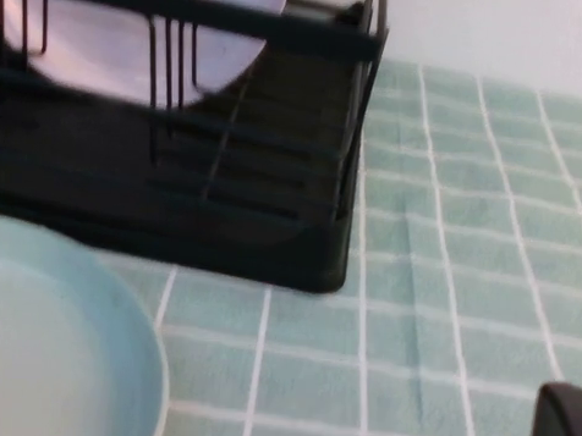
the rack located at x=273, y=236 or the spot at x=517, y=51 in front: rack located at x=273, y=236
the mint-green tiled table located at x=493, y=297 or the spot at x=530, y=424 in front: spot at x=530, y=424
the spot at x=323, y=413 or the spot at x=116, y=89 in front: spot at x=323, y=413
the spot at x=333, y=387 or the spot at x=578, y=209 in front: spot at x=333, y=387
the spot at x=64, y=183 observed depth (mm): 387
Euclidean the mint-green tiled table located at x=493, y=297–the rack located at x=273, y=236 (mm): 132
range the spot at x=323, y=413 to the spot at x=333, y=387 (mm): 16
